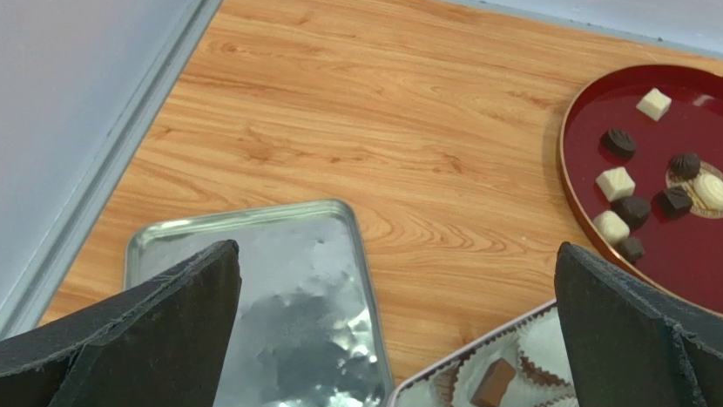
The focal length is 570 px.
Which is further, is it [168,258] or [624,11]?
[624,11]

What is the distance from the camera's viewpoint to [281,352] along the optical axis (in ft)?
1.418

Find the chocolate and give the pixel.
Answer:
(617, 186)

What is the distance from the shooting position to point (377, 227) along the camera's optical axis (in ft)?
1.632

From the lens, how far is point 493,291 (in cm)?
47.0

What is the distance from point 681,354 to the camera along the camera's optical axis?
80 mm

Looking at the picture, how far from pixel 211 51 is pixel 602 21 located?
46.7cm

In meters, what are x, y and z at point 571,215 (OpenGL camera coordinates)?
(0.196, -0.011, -0.514)

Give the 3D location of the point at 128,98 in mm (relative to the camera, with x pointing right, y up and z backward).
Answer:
(-242, 110, -603)

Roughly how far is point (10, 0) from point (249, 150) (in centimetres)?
21.3

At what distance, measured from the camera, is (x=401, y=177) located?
1.733 feet

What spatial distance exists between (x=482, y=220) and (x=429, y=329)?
11.7cm

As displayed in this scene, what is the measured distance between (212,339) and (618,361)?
0.281 ft

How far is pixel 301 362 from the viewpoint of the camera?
42.9 centimetres

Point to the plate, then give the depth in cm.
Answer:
(698, 261), 48.9 cm

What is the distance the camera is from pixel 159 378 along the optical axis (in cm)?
10.3

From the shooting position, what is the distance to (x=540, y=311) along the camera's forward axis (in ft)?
1.352

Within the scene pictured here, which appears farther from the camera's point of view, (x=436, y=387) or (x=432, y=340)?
(x=432, y=340)

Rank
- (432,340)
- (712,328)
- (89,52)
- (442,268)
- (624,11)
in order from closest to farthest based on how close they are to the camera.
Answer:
(712,328), (432,340), (442,268), (89,52), (624,11)
